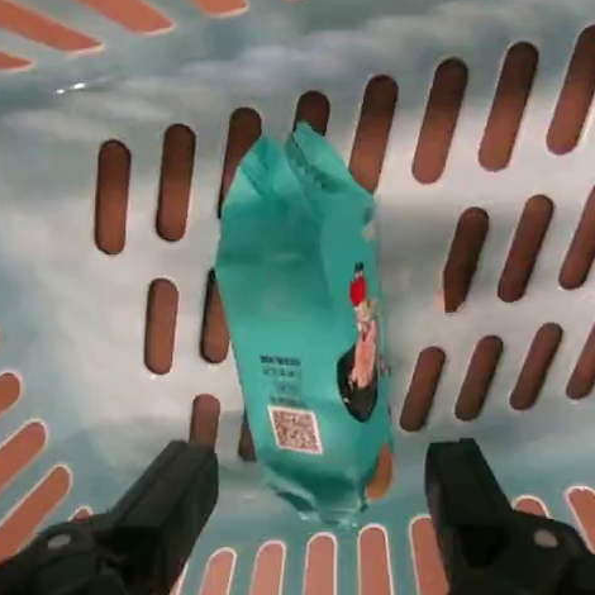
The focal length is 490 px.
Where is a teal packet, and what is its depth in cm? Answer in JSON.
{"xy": [296, 252], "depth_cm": 12.4}
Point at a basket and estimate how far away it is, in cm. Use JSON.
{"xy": [550, 139], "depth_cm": 15.3}
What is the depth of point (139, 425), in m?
0.187
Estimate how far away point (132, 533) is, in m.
0.095
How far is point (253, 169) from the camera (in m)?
0.123
